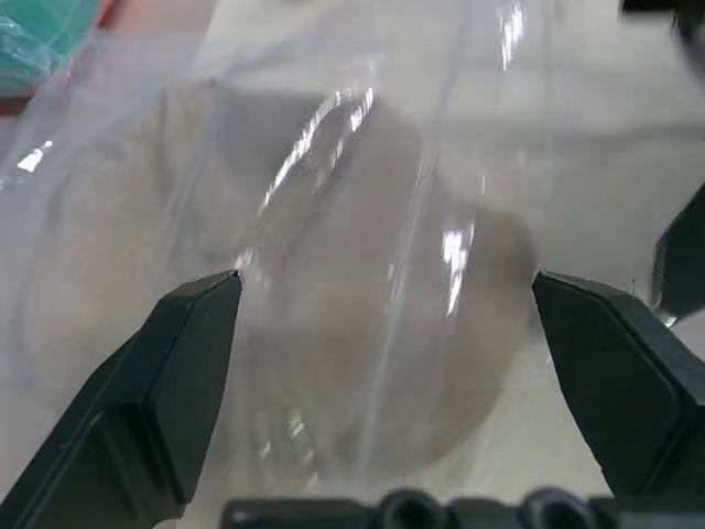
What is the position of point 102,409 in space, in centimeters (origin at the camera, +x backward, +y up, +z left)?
(-5.8, -2.0, 3.4)

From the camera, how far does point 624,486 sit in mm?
71

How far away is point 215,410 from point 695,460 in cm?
7.8

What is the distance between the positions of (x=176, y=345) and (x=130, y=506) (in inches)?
0.93

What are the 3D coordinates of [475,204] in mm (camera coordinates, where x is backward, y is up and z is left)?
(-232, 32, -67)

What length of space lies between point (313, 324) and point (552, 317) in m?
0.130

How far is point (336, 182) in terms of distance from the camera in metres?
0.252

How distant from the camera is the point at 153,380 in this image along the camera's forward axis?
2.43 inches

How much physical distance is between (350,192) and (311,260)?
48 mm

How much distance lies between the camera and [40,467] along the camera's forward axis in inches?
2.10

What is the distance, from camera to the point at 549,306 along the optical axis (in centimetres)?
9.9

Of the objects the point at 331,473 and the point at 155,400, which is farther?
the point at 331,473

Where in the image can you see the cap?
(364,332)

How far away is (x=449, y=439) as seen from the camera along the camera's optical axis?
175 mm

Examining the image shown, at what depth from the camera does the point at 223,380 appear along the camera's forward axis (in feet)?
0.292

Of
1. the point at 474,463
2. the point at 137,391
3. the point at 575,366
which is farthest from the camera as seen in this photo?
the point at 474,463

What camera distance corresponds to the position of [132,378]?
0.062m

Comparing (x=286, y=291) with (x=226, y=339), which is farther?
(x=286, y=291)
